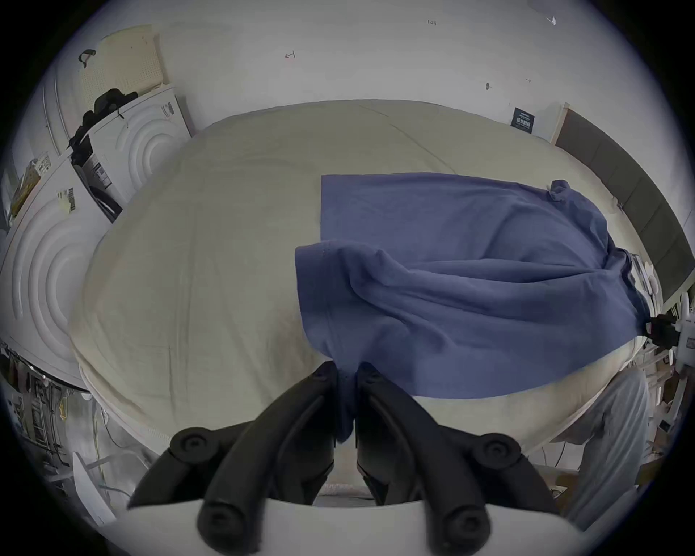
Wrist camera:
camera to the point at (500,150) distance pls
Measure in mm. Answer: 378 mm
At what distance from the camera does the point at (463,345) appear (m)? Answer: 0.152 m
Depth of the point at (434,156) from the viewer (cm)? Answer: 31.3 cm
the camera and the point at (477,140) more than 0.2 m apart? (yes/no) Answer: yes
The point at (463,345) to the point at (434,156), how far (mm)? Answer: 331 mm
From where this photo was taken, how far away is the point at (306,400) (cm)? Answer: 7.3 cm
